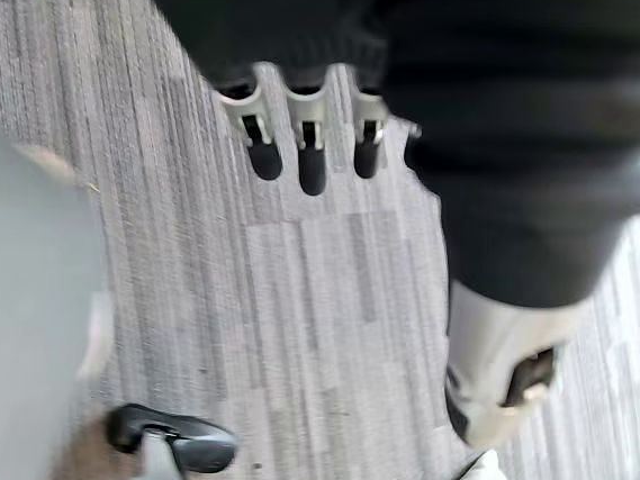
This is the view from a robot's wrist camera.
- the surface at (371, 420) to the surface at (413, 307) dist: 24.7 cm
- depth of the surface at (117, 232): 53.6 cm
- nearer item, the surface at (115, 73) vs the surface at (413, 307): The surface at (115, 73)
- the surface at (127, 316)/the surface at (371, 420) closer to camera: The surface at (127, 316)
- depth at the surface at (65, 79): 53.2 cm
